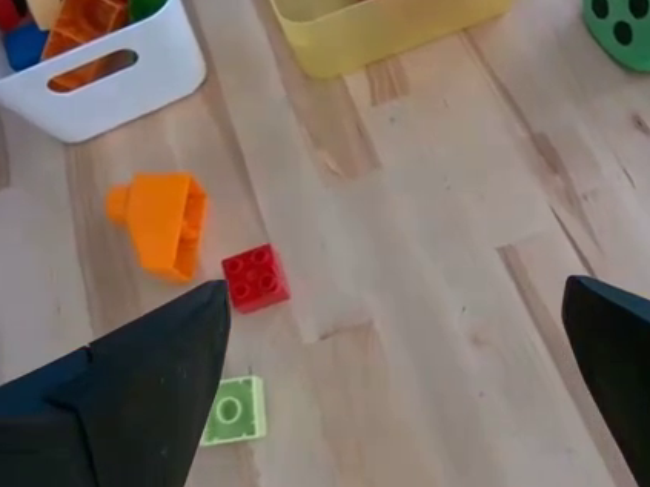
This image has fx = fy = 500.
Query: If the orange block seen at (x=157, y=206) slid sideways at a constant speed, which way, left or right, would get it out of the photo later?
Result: right
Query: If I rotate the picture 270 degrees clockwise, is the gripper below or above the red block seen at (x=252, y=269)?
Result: above
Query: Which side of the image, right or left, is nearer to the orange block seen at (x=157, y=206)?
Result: left
